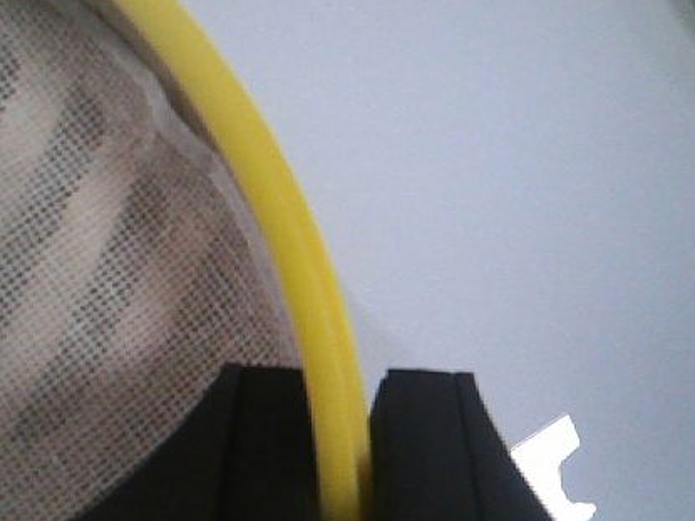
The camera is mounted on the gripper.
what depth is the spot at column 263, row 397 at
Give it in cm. The depth is 10.5 centimetres.
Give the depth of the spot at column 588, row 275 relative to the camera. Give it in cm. Looks like 25.3 centimetres.
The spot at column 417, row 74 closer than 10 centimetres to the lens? Nope
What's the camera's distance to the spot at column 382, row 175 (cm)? About 24.7 centimetres.
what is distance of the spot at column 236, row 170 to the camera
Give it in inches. Depth: 3.8 inches.
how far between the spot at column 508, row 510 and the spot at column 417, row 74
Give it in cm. I get 18.9 centimetres.
